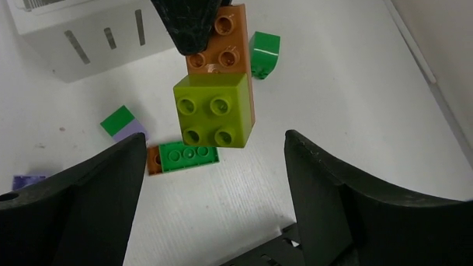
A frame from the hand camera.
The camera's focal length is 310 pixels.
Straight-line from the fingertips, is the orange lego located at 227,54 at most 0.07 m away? yes
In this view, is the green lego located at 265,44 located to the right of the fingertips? yes
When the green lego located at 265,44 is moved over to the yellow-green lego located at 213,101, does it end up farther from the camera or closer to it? closer
